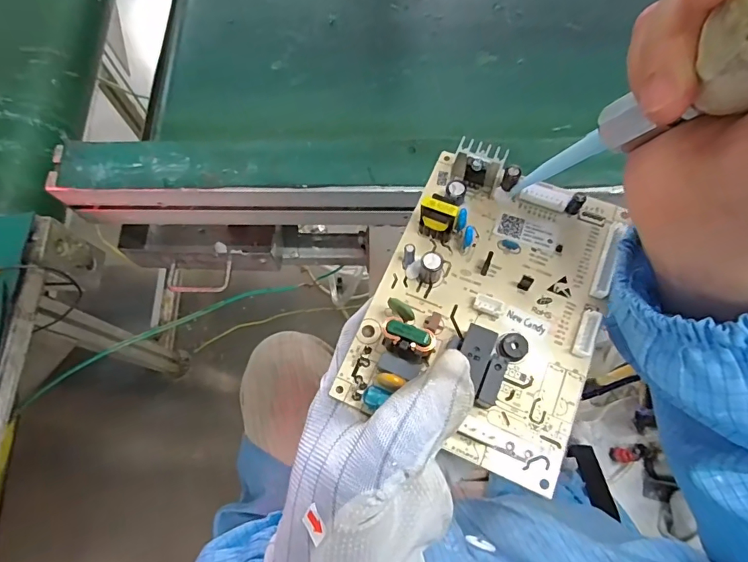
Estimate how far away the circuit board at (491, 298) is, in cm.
20.3
